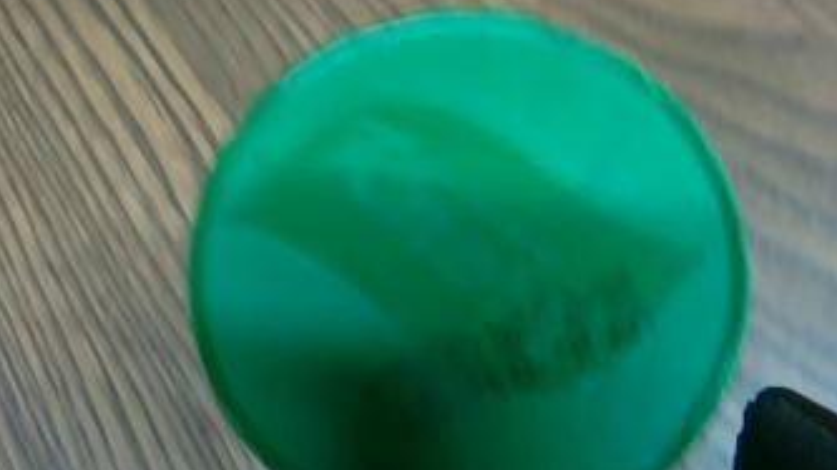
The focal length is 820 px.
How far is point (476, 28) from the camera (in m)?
0.109
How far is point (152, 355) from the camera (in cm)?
18.2
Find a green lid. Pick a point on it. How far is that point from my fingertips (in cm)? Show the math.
Where the fingertips would meet: pixel (350, 427), depth: about 9.5 cm
Green lid: pixel (468, 245), depth: about 9.7 cm
Forward = object depth - fingertip depth = 9.7 - 9.5 = 0.2 cm
Right of the fingertips: about 1.4 cm
Down from the fingertips: about -2.1 cm
Total distance = sqrt(forward^2 + right^2 + down^2) = sqrt(0.2^2 + 1.4^2 + (-2.1)^2) = 2.5 cm
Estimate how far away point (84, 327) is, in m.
0.188
